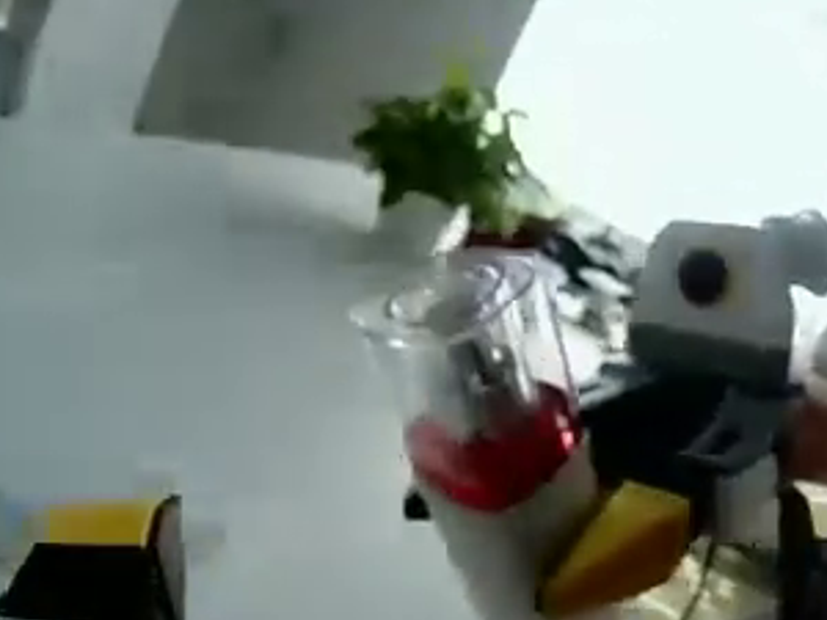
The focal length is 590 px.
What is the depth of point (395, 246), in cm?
110.3
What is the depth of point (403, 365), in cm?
13.2
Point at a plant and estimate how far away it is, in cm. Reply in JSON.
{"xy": [442, 144], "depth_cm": 103.8}
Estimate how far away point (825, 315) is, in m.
1.972
